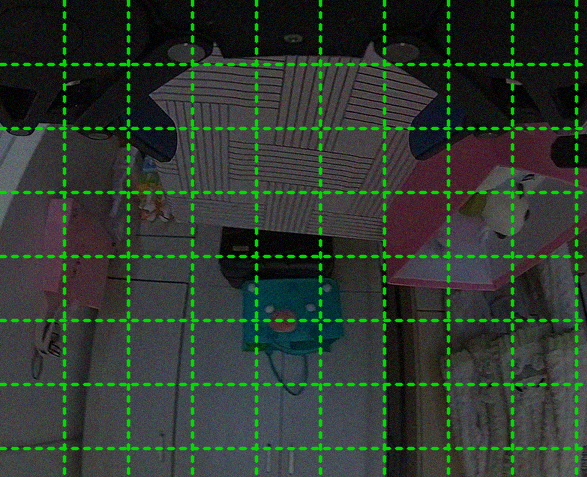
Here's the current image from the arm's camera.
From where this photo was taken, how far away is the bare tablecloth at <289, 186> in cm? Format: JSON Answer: {"answer_cm": 50.7}
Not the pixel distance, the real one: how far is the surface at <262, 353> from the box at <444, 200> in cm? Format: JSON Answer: {"answer_cm": 95.8}
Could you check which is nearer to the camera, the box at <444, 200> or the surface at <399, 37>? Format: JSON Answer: {"answer": "surface at <399, 37>"}
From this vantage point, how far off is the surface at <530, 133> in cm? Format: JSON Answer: {"answer_cm": 30.1}
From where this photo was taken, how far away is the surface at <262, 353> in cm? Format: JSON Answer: {"answer_cm": 117.8}
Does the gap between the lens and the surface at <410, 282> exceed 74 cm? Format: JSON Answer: {"answer": false}
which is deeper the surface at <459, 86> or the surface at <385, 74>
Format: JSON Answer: {"answer": "surface at <385, 74>"}
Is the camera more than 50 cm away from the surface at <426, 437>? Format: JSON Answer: {"answer": true}
